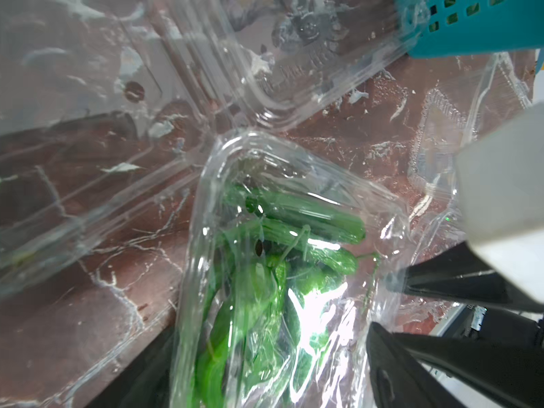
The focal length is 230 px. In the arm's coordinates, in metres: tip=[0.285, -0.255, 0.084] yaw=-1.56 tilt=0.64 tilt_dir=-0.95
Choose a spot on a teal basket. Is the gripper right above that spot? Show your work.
Teal basket: at (469, 27)
Where the gripper would land: (220, 274)
Gap right in the picture ≈ 0.169 m
Gap up in the picture ≈ 0.159 m
Picture right, in the arm's axes = (cos(yaw), sin(yaw)) = (cos(-1.56), sin(-1.56)) = (0.011, -1.000)
Picture up, in the arm's axes = (-sin(yaw), cos(yaw)) = (1.000, 0.011)
Move = gap right * picture right + gap up * picture up = 0.169 * (0.011, -1.000) + 0.159 * (1.000, 0.011) = (0.161, -0.167) m
New position = tip + move = (0.285, -0.255) + (0.161, -0.167) = (0.446, -0.422) m
Distance to move = sqrt(0.161^2 + (-0.167)^2) = 0.232 m
Lined up (within 0.02 m)? 0.232 >= 0.02, so no
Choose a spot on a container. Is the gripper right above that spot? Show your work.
Container: at (299, 237)
Where the gripper would land: (220, 274)
Gap right in the picture ≈ 0.045 m
Gap up in the picture ≈ 0.023 m
Picture right, in the arm's axes = (cos(yaw), sin(yaw)) = (cos(-1.56), sin(-1.56)) = (0.011, -1.000)
Picture up, in the arm's axes = (-sin(yaw), cos(yaw)) = (1.000, 0.011)
Move = gap right * picture right + gap up * picture up = 0.045 * (0.011, -1.000) + 0.023 * (1.000, 0.011) = (0.023, -0.045) m
New position = tip + move = (0.285, -0.255) + (0.023, -0.045) = (0.308, -0.300) m
Distance to move = sqrt(0.023^2 + (-0.045)^2) = 0.051 m
Lined up (within 0.02 m)? 0.051 >= 0.02, so no
